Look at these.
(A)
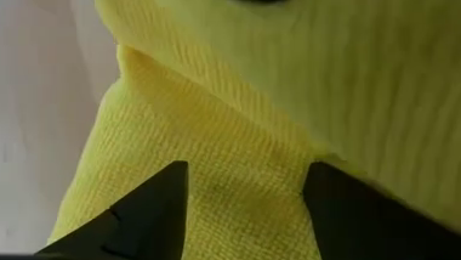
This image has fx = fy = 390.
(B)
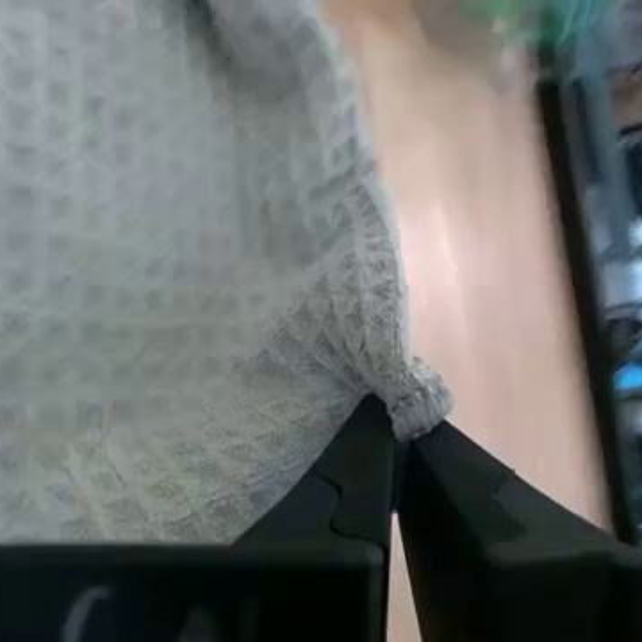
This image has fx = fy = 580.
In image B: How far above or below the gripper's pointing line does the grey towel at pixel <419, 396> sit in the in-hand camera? up: 0.4in
